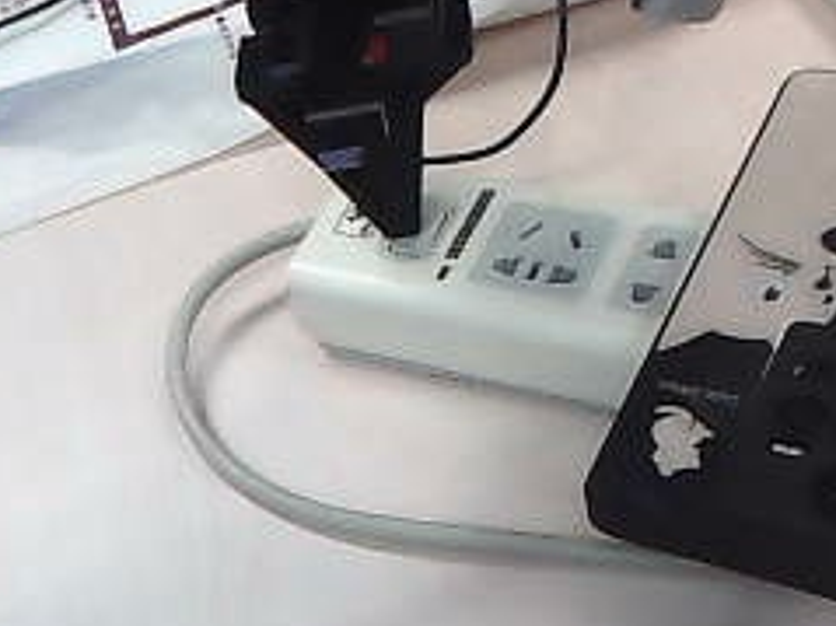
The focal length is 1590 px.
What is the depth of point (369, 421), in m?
0.472
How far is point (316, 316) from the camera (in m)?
0.478
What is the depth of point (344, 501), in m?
0.454
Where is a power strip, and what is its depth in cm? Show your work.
Location: (526, 292)
Edge pixels: (470, 377), (510, 186)
Size in the image = √((510 − 470)² + (377 − 186)²) = 195 px
Physical size ≈ 5.9 cm
Distance = focal length × physical size ÷ size in the image = 1590 × 5.9 ÷ 195 = 48.1 cm
